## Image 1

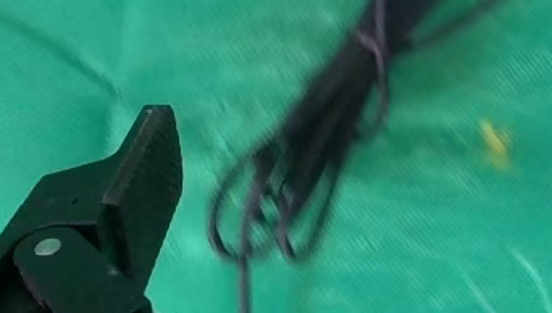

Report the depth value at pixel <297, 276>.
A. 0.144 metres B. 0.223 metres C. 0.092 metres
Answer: B.
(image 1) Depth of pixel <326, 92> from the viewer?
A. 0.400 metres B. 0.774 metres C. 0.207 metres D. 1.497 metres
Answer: C.
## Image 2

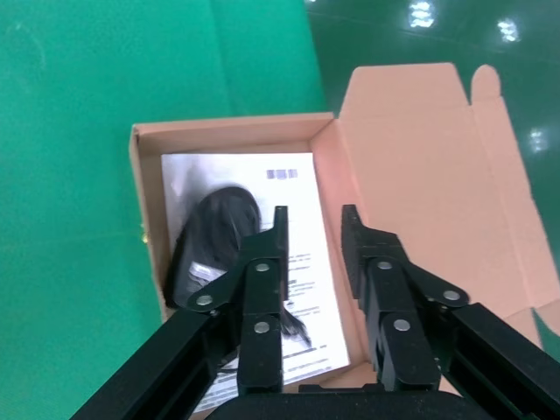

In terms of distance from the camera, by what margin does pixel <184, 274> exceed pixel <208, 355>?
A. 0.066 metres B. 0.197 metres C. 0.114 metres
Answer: B.
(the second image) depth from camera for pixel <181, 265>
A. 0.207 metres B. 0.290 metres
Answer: B.
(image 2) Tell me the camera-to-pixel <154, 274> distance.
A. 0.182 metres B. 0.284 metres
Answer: B.
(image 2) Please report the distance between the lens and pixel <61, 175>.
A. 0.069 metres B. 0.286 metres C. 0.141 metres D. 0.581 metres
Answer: B.
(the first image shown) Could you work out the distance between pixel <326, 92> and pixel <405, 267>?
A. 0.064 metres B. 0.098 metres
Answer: A.
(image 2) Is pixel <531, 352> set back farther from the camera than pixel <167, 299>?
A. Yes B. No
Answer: B.
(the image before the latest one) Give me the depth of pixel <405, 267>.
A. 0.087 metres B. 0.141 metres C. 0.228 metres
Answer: C.
